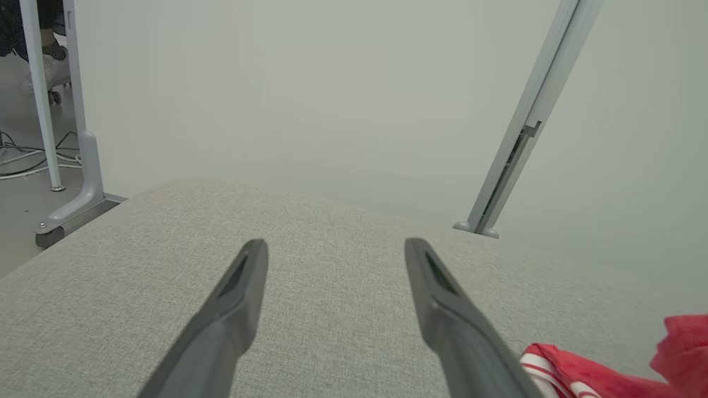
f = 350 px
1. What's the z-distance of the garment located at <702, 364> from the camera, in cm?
16.2 centimeters
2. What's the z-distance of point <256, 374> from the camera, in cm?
21.9 centimeters
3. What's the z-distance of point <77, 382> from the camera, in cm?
18.7 centimeters
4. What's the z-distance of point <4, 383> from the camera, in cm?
17.5 centimeters
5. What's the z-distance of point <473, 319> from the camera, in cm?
7.3 centimeters
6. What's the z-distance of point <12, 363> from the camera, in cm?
18.8 centimeters
